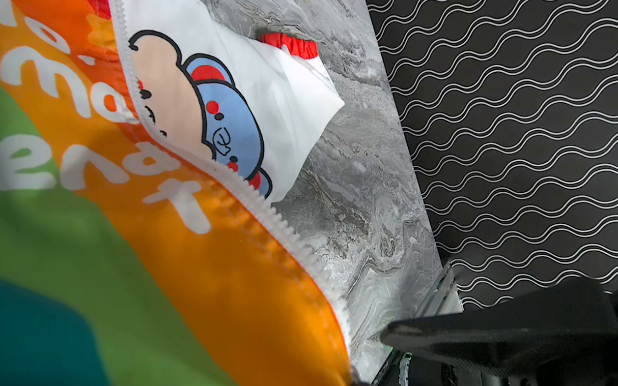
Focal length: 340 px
Report the depth value at the point at (185,255).
A) 6.0 cm B) 11.3 cm C) 3.2 cm D) 1.7 cm
Answer: B
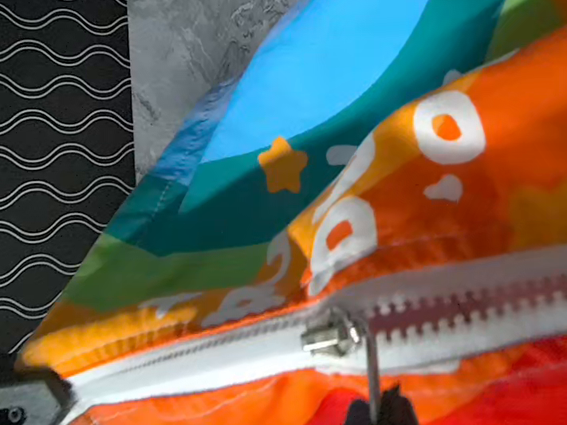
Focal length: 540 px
Report the depth value at the point at (185,155).
A) 3.8 cm B) 14.1 cm C) 27.1 cm D) 7.3 cm
Answer: C
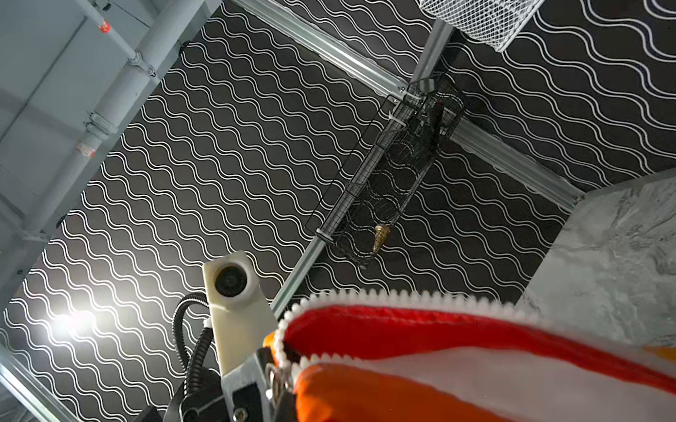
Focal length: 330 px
Report the depth value at the point at (522,37).
A) 54.3 cm B) 30.9 cm C) 17.5 cm D) 95.6 cm
Answer: A
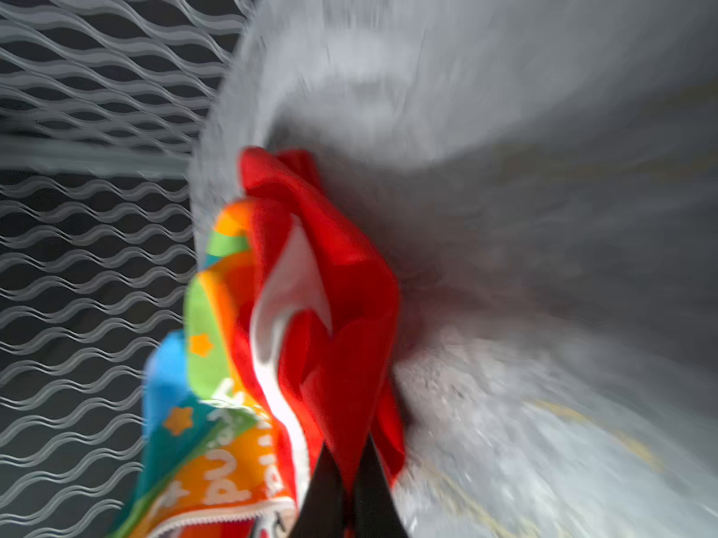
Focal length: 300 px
Report the depth value at the point at (504,145).
A) 2.6 cm B) 4.2 cm C) 6.8 cm D) 11.0 cm
Answer: D
